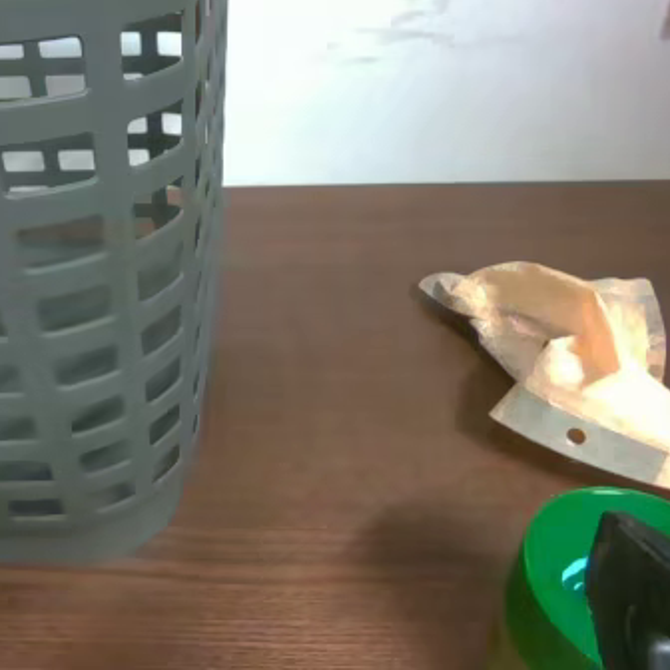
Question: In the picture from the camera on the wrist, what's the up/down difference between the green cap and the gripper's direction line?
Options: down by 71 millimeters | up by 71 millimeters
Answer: down by 71 millimeters

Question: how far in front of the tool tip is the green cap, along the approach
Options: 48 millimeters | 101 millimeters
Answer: 48 millimeters

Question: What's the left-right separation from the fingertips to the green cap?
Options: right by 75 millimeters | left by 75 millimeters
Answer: right by 75 millimeters

